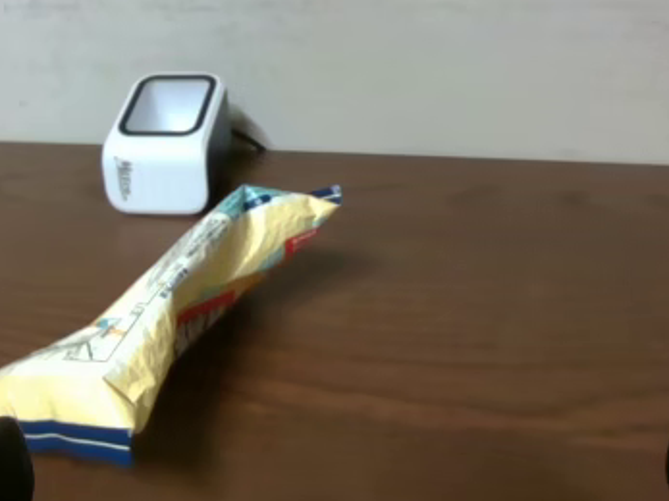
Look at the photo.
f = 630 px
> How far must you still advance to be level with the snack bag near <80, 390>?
Around 16.0 cm to go.
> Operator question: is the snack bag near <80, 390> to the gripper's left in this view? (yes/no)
Yes
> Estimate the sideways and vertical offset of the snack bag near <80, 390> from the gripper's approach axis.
Shift 12.0 cm to the left and 11.0 cm down.
